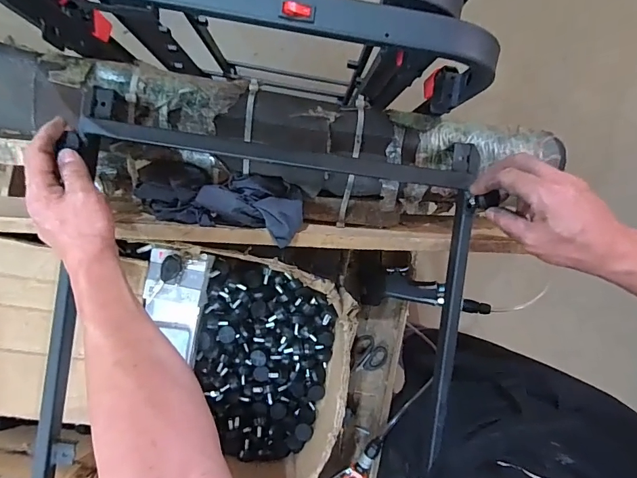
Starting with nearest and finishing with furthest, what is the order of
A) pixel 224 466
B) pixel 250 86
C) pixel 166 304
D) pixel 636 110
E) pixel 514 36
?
pixel 224 466
pixel 250 86
pixel 166 304
pixel 636 110
pixel 514 36

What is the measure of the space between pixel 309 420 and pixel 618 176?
1789 millimetres

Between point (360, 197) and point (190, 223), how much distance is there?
9.25 inches

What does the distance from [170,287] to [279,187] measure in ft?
0.719

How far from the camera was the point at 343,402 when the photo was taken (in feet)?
1.904

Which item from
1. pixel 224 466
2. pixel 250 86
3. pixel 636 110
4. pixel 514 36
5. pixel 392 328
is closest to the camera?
pixel 224 466

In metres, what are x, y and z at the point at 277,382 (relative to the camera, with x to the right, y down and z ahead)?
(-0.069, 0.244, 0.678)

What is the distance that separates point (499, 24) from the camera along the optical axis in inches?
75.42

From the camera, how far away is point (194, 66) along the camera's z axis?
126.8 centimetres

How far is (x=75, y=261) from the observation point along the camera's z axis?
0.418m

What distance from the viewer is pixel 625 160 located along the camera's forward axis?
68.94 inches

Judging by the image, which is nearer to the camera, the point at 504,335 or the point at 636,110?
the point at 504,335

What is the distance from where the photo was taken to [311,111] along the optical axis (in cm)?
52.7

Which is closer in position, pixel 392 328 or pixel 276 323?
pixel 276 323

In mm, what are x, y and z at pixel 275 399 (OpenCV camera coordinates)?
(-74, 270, 675)

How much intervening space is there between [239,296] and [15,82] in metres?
0.405

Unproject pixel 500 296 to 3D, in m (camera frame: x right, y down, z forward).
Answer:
(0.500, 0.160, 1.123)

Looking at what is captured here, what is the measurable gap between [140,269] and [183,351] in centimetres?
14.1

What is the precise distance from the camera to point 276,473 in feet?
2.003

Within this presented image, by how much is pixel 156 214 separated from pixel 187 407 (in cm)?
29.2

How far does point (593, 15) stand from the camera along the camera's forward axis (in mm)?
1764

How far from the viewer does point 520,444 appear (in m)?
0.361

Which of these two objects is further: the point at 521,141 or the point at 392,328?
the point at 392,328
